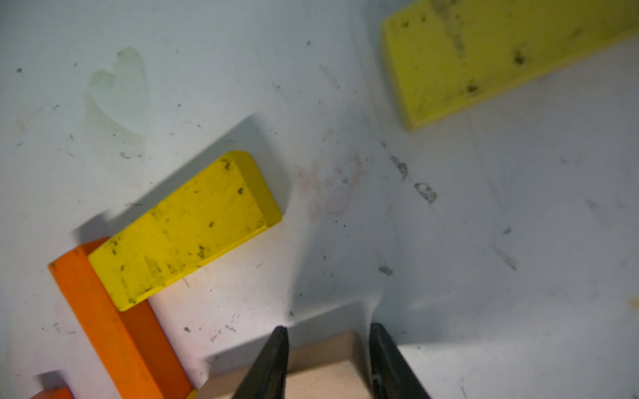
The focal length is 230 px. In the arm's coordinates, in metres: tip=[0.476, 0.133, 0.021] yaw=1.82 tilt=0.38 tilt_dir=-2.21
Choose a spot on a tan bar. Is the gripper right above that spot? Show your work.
Tan bar: at (321, 366)
Where the gripper would land: (326, 326)
Gap right in the image ≈ 0.000 m
Gap up in the image ≈ -0.006 m
Image right, in the arm's axes = (cos(yaw), sin(yaw)) = (cos(1.82), sin(1.82)) = (-0.247, 0.969)
Image up, in the arm's axes = (-sin(yaw), cos(yaw)) = (-0.969, -0.247)
Move = gap right × image right + gap up × image up = 0.000 × (-0.247, 0.969) + (-0.006) × (-0.969, -0.247) = (0.006, 0.001) m
New position = tip + move = (0.476, 0.133) + (0.006, 0.001) = (0.482, 0.134) m
Length of the move = √(0.006² + 0.001²) = 0.006 m
Lined up (within 0.02 m)? 0.006 < 0.02, so yes
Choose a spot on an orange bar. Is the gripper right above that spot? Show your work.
Orange bar: at (114, 321)
Where the gripper would land: (326, 326)
Gap right in the image ≈ -0.102 m
Gap up in the image ≈ -0.004 m
Image right, in the arm's axes = (cos(yaw), sin(yaw)) = (cos(1.82), sin(1.82)) = (-0.247, 0.969)
Image up, in the arm's axes = (-sin(yaw), cos(yaw)) = (-0.969, -0.247)
Move = gap right × image right + gap up × image up = -0.102 × (-0.247, 0.969) + (-0.004) × (-0.969, -0.247) = (0.029, -0.098) m
New position = tip + move = (0.476, 0.133) + (0.029, -0.098) = (0.505, 0.035) m
Length of the move = √(0.029² + (-0.098)²) = 0.102 m
Lined up (within 0.02 m)? 0.102 ≥ 0.02, so no
